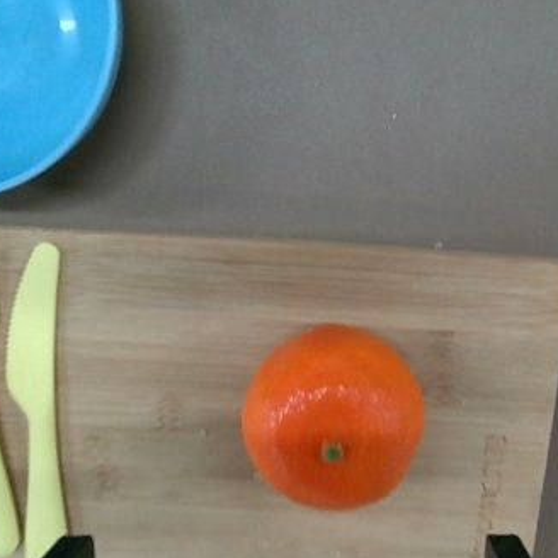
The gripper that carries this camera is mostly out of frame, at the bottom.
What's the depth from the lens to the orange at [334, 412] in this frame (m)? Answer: 0.252
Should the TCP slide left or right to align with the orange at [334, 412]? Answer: right
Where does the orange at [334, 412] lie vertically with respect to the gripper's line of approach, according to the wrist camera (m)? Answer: up: 0.011
